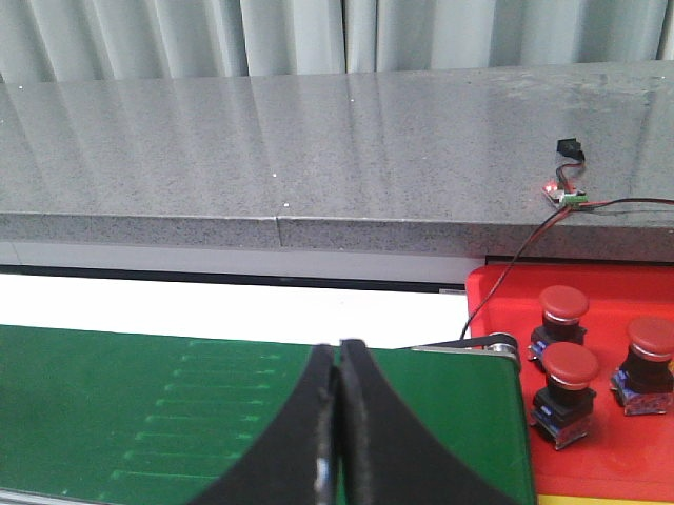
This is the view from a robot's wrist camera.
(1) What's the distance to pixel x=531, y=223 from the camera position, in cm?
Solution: about 49.8 cm
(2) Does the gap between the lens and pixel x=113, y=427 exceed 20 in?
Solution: no
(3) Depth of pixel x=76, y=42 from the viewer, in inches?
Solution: about 43.1 in
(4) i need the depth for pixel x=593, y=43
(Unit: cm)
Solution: about 102.9 cm
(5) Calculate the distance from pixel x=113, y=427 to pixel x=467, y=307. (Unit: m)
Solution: about 0.355 m
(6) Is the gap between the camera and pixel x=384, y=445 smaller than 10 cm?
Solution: yes
